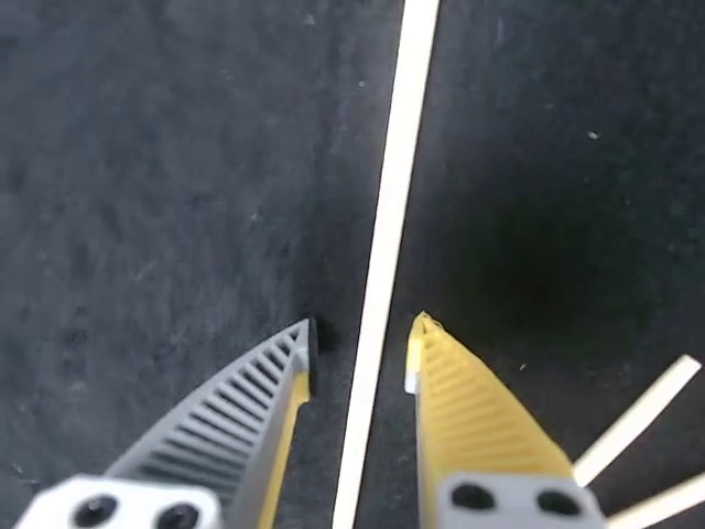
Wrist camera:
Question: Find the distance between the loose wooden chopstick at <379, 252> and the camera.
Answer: The camera is 11.1 centimeters from the loose wooden chopstick at <379, 252>.

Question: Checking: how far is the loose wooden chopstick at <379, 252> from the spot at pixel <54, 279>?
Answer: About 7.4 centimeters, straight-line.

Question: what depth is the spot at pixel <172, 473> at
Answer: Looks like 8.2 centimeters.

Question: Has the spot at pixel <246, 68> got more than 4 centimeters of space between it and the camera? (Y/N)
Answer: Y

